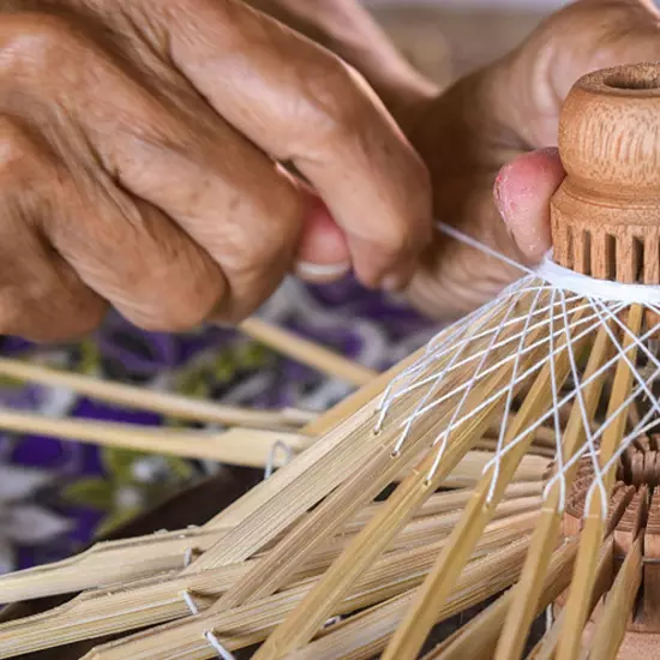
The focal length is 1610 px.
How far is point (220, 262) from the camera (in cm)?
45.7
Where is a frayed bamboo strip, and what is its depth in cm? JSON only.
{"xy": [334, 471], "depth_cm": 35.3}
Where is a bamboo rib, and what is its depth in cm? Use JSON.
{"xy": [375, 529], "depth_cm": 32.4}
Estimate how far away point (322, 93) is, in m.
0.417
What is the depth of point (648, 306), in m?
0.338
